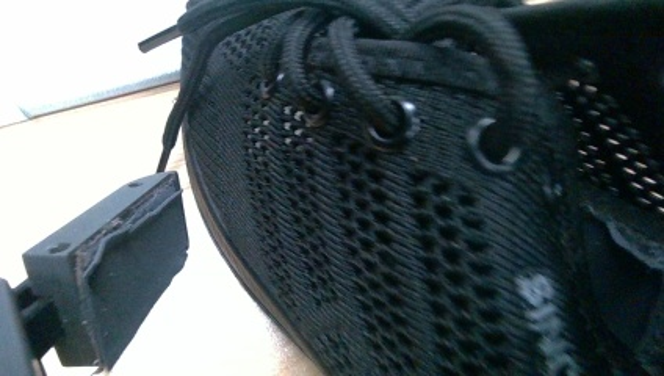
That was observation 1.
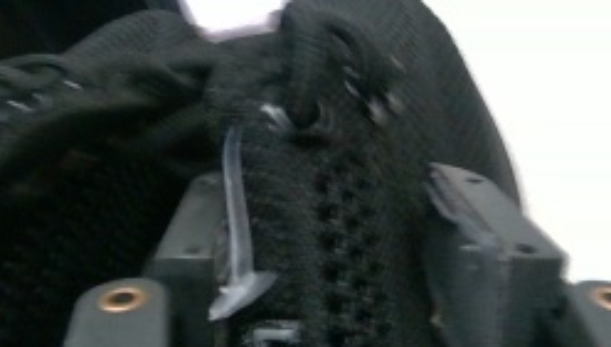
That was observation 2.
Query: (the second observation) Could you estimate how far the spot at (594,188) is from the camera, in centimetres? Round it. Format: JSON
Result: {"answer_cm": 36}
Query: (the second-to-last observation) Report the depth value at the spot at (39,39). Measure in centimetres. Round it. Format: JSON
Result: {"answer_cm": 17}
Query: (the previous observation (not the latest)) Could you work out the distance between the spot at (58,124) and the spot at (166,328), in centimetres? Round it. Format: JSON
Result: {"answer_cm": 11}
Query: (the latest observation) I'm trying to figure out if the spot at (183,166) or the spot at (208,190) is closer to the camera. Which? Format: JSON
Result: {"answer": "spot at (208,190)"}
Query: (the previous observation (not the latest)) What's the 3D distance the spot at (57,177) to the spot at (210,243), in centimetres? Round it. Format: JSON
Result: {"answer_cm": 7}
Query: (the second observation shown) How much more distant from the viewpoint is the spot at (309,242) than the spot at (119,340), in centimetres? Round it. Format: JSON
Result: {"answer_cm": 3}
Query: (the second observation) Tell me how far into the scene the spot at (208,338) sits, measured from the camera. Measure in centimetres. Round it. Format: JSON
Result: {"answer_cm": 8}
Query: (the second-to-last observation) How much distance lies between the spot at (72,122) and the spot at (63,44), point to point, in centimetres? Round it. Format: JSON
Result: {"answer_cm": 5}
